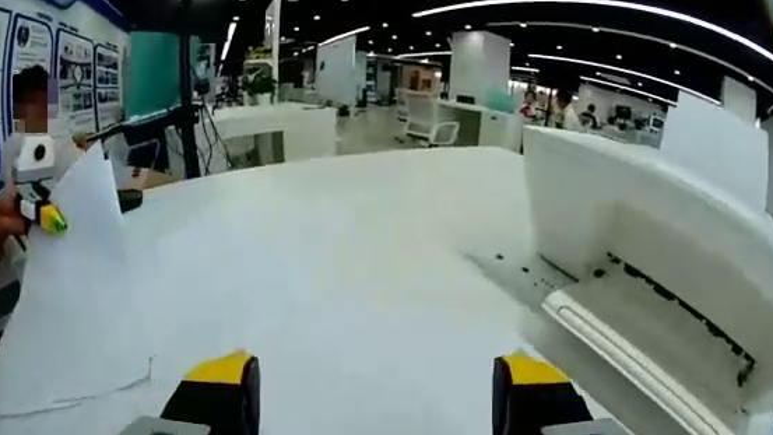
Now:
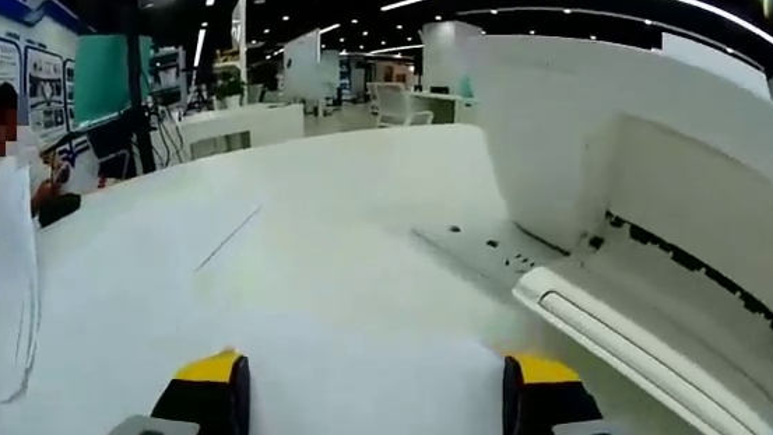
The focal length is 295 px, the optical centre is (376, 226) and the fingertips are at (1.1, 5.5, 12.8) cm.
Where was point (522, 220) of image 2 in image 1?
[546, 254]
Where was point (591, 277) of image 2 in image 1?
[593, 299]
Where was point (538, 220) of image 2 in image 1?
[558, 255]
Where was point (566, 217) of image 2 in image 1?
[579, 255]
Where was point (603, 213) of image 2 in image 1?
[605, 253]
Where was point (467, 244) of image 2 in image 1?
[508, 269]
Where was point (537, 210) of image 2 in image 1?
[558, 247]
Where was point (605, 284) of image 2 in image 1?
[603, 304]
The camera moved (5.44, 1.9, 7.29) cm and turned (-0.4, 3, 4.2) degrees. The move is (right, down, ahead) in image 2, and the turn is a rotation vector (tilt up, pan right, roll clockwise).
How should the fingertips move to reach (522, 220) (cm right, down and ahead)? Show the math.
Match in image 1: (546, 254)
Lens distortion: too large to triangulate
Depth by eye ≈ 22.4 cm
Right of the camera ≈ 12.1 cm
Down from the camera ≈ -0.5 cm
Offset = (right, down, depth) - fingertips = (12.1, -0.5, 22.4) - (1.1, 5.5, 12.8) = (11.0, -6.0, 9.6) cm
Would the fingertips close on that exact spot? no
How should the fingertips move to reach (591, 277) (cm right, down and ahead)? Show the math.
Match in image 1: (593, 299)
Lens distortion: too large to triangulate
Depth by eye ≈ 14.4 cm
Right of the camera ≈ 13.3 cm
Down from the camera ≈ 3.1 cm
Offset = (right, down, depth) - fingertips = (13.3, 3.1, 14.4) - (1.1, 5.5, 12.8) = (12.2, -2.4, 1.6) cm
Would the fingertips close on that exact spot? no
